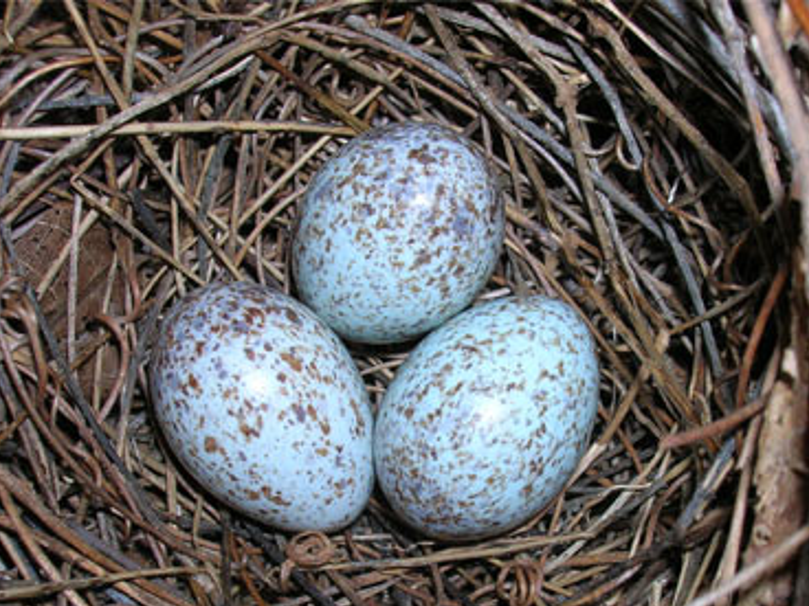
[request] The point at x=300, y=519 and the dried leaf at x=779, y=479: which is further from the camera?
[reply] The point at x=300, y=519.
[request] Need depth of the egg at x=264, y=407 from the camera.
[reply] The egg at x=264, y=407 sits about 12.3cm away.
[request] What's the distance to the point at x=390, y=47 from the camera position?
[reply] Roughly 13.3cm.
[request] Find the depth of the point at x=420, y=593.
[reply] Depth: 13.1cm.
[request] Find the depth of the point at x=62, y=55.
[reply] Its depth is about 12.8cm.
